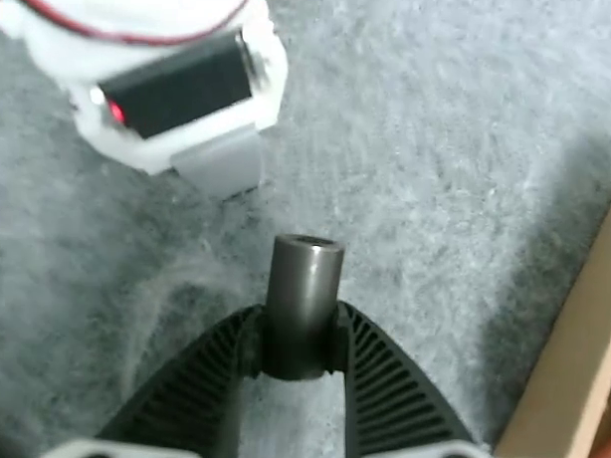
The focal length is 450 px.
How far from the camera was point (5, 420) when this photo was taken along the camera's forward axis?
0.459ft

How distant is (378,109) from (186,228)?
110 mm

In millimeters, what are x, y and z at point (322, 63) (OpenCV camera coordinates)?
(9, -84, 227)

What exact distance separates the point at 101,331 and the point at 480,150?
0.183m

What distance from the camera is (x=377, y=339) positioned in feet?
0.375

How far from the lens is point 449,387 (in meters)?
0.166

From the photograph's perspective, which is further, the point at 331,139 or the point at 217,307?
the point at 331,139

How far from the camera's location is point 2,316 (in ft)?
0.501

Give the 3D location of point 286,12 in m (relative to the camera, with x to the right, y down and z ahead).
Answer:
(-0.010, -0.114, 0.238)

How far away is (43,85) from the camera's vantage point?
0.638 ft

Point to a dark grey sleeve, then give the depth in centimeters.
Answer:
(303, 292), 12.4 centimeters

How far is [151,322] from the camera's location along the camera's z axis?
0.159m

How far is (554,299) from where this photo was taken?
0.189m

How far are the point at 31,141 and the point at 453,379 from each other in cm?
18.8

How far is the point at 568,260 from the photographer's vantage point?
7.84 inches

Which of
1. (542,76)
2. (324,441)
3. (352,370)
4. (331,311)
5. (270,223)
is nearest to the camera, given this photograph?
(352,370)

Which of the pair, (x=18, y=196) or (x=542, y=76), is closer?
(x=18, y=196)

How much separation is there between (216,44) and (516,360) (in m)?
0.159
